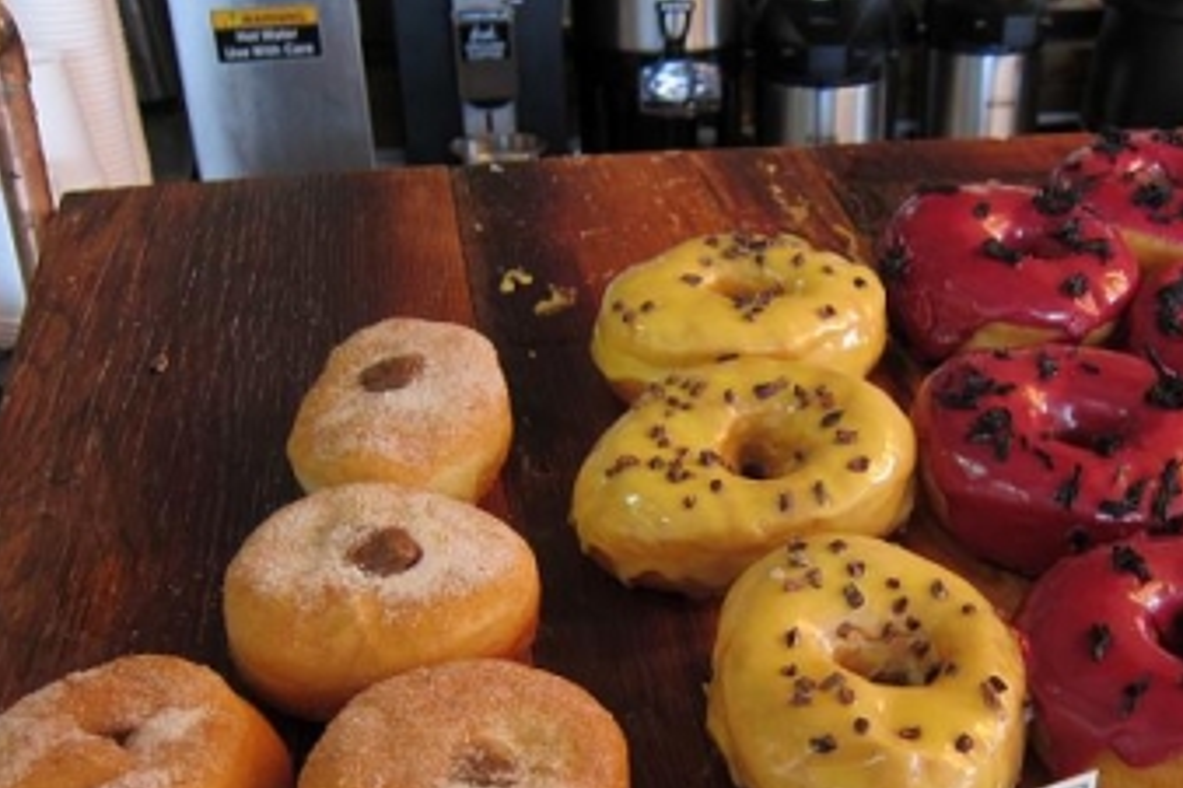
<question>What's the span of the yellow glazed donut at (740, 471) along its longest direction? I need it in cm. Return JSON.</question>
<answer>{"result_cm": 11.2}</answer>
<question>Guess how far the yellow glazed donut at (740, 471) is from the lens. I need it in cm. Return JSON.</question>
<answer>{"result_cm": 76.1}</answer>
